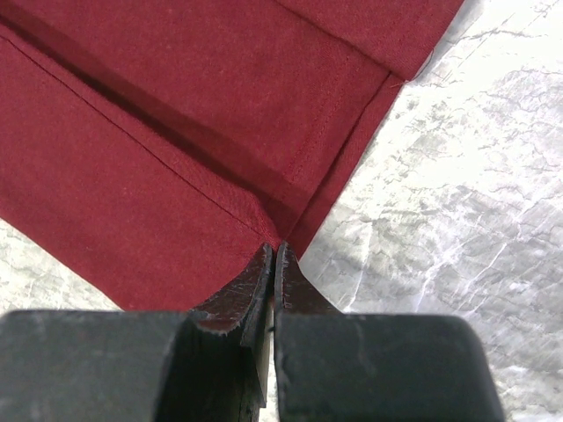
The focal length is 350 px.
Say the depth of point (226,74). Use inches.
6.8 in.
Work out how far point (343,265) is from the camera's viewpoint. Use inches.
7.2 in.
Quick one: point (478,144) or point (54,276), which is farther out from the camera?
Point (54,276).
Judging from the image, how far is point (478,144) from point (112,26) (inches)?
7.7 in.
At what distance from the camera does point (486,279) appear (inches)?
6.6 in.
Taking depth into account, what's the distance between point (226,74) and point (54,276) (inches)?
6.7 in.
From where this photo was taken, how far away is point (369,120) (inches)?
6.5 in.
